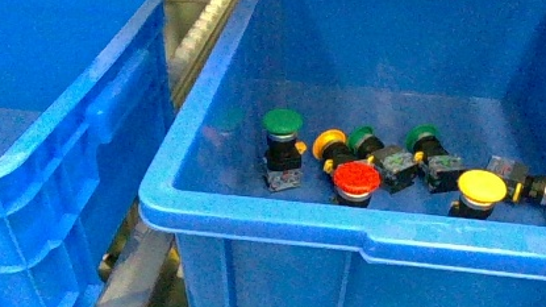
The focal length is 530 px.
Working left-to-right across the frame, which of the red button located at (357, 178) and the yellow button located at (482, 186) gets handled last, the yellow button located at (482, 186) or the red button located at (357, 178)?
the yellow button
If I want a cropped picture showing the red button located at (357, 178) without the yellow button located at (482, 186), should I cut from the right or left side?
right
